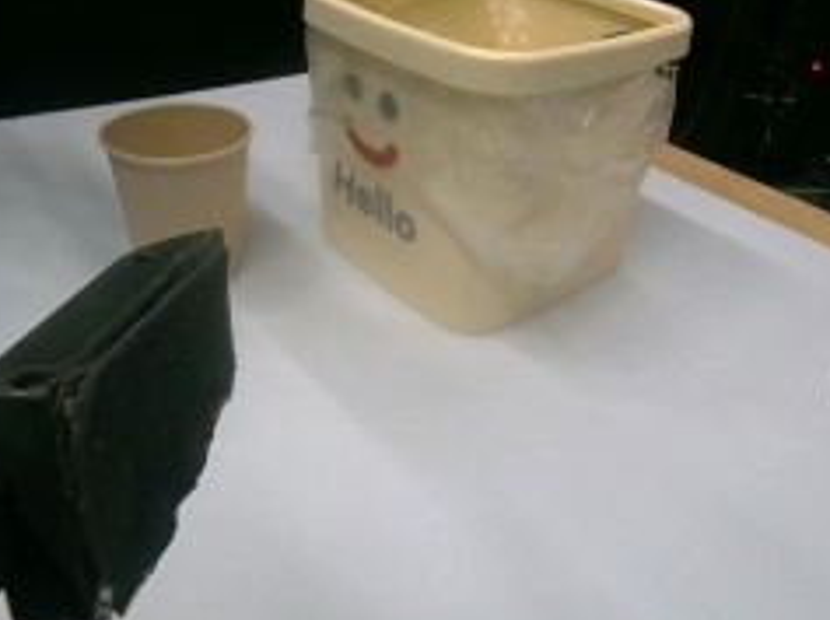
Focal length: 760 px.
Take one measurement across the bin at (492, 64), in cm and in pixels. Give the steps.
True size ≈ 18.9 cm
Opposite edges: (313, 143), (663, 143)
Size in pixels = 663 − 313 = 350 px
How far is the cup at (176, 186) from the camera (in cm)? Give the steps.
True size ≈ 5.8 cm
Opposite edges: (117, 183), (243, 190)
Size in pixels = √((243 − 117)² + (190 − 183)²) = 126 px
Depth = focal length × true size / size in pixels = 760 × 5.8 / 126 = 35.0 cm
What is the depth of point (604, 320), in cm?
40.9
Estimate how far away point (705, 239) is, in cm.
49.8
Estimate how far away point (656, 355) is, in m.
0.386
